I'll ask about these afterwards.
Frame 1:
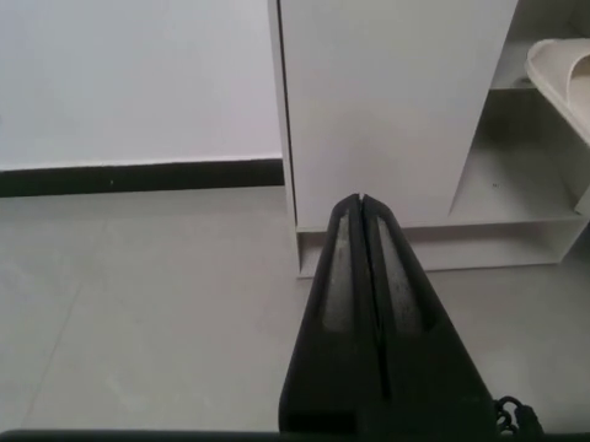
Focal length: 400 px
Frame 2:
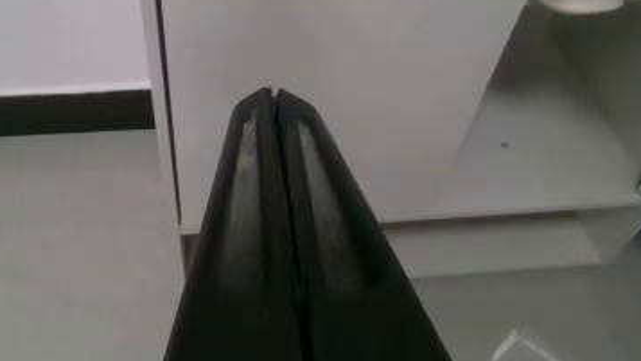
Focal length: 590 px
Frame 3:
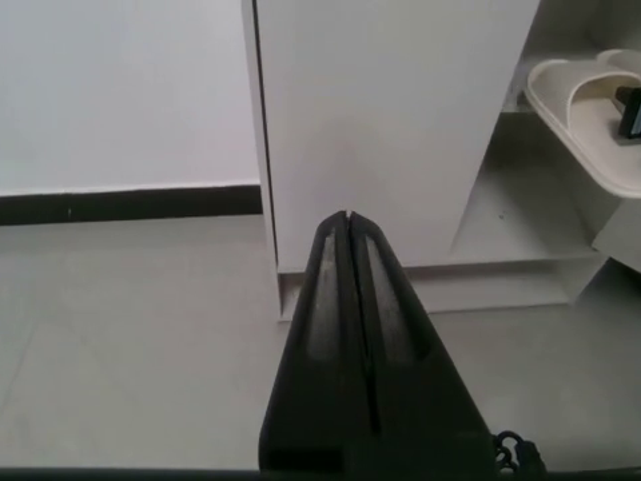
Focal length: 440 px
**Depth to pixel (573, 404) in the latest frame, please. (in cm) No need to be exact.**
approximately 59 centimetres

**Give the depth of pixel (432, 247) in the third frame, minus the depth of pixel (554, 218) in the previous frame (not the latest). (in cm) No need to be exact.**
-15 centimetres

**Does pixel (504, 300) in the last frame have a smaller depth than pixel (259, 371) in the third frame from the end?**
no

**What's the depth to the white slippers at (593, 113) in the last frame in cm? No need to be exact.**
approximately 39 centimetres

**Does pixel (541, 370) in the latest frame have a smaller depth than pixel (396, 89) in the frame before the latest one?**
no

